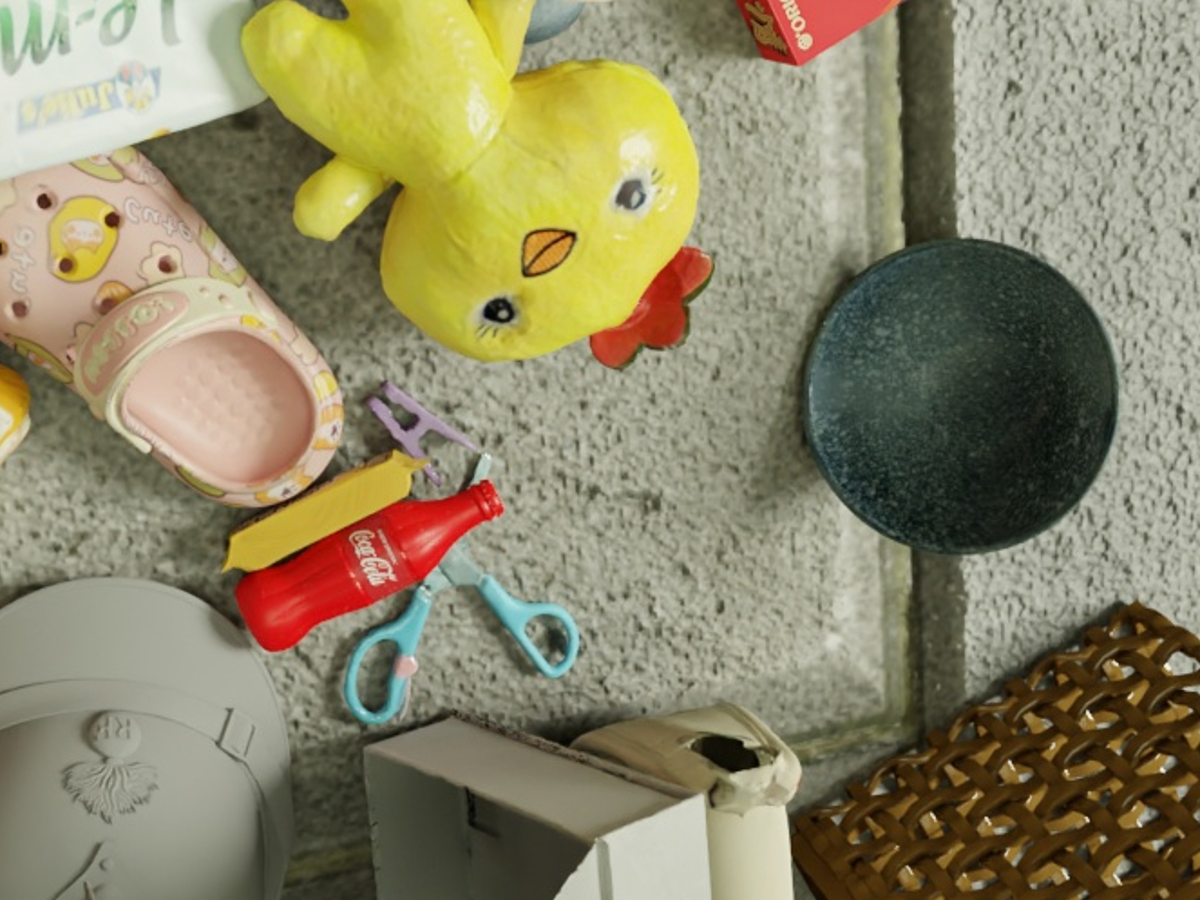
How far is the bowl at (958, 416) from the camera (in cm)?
73.4
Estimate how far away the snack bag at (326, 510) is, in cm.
70.4
